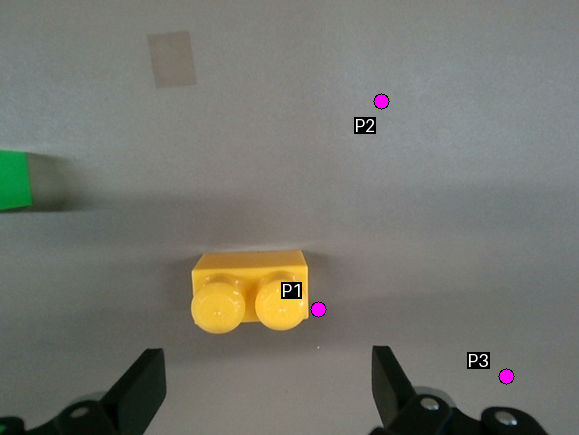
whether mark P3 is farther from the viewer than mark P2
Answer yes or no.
Yes.
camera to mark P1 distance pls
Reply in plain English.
Roughly 23.3 cm.
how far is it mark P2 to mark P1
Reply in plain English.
Roughly 13.8 cm.
